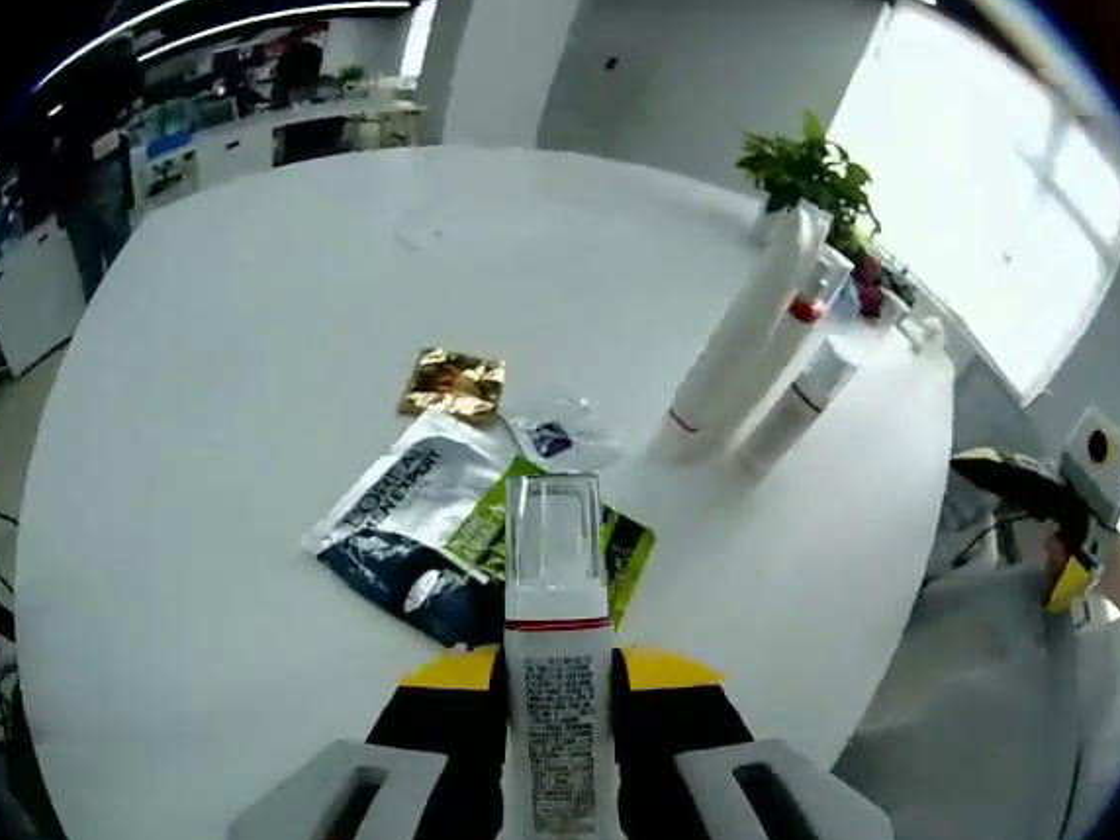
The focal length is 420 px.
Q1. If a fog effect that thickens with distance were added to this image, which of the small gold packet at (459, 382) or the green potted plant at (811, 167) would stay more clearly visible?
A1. the small gold packet

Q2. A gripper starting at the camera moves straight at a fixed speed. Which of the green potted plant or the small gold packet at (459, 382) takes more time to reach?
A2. the green potted plant

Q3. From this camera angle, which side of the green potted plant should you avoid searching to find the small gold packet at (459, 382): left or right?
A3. right

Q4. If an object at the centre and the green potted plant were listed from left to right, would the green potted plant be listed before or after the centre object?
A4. after

